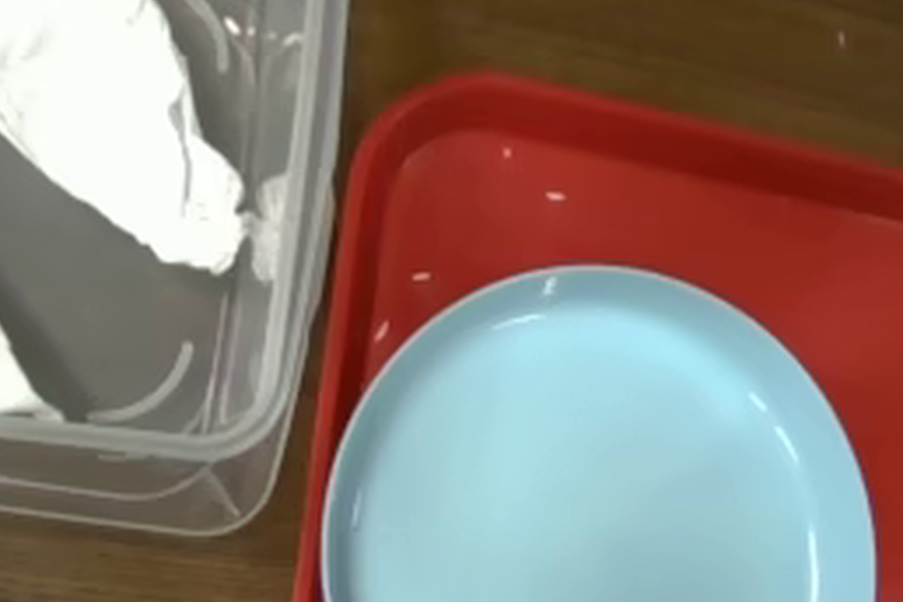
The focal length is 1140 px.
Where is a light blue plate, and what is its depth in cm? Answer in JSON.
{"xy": [600, 554], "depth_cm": 37.3}
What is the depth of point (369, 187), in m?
0.365
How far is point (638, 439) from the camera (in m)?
0.380
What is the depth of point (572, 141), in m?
0.390
